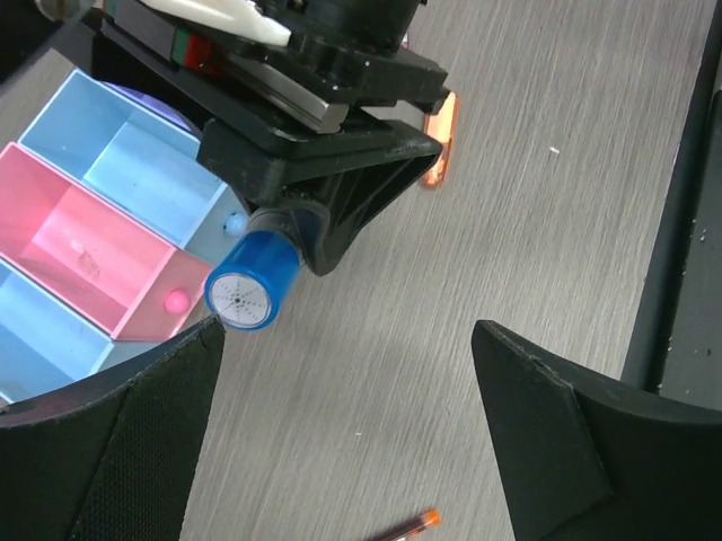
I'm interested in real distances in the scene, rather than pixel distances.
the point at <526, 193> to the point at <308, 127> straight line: 31.5cm
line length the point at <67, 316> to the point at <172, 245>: 15.0cm
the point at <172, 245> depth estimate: 30.7cm
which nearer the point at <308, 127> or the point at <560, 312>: the point at <308, 127>
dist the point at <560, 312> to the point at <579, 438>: 29.1cm
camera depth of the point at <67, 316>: 37.5cm
